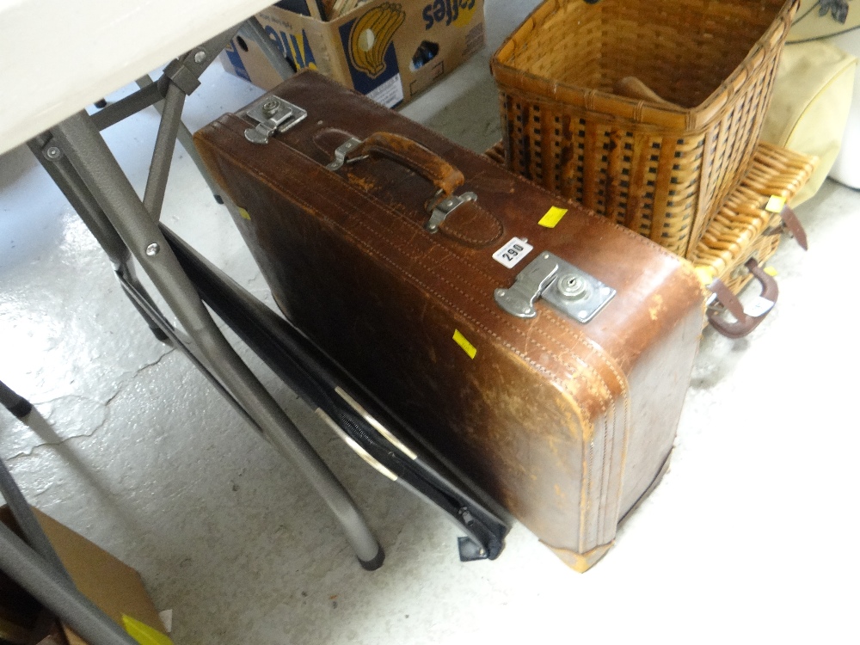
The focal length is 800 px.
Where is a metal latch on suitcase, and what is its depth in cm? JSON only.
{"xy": [555, 290], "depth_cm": 75.4}
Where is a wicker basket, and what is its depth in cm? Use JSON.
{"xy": [750, 217], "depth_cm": 103.0}
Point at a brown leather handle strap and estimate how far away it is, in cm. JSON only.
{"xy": [413, 159], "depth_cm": 83.0}
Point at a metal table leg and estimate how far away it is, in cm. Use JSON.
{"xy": [199, 322], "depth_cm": 78.9}
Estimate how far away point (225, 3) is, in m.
0.474
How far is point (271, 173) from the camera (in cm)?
93.7
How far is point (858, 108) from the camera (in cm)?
122.9
